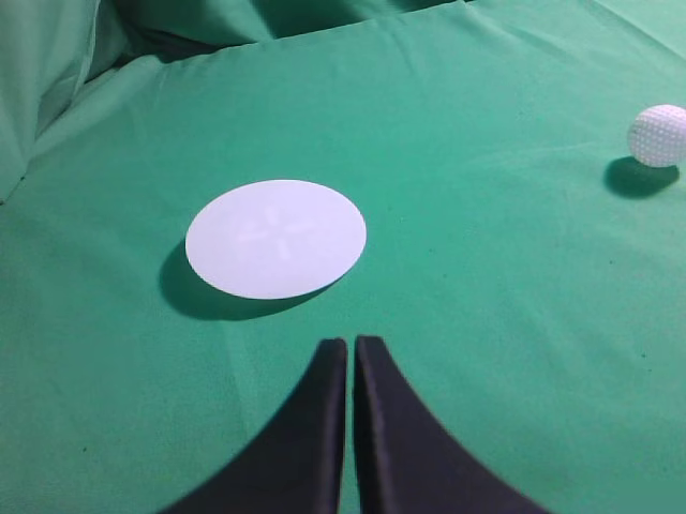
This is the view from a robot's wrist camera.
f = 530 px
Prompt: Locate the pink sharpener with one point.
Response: Not in this picture

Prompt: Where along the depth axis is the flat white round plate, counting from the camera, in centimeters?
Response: 34.5

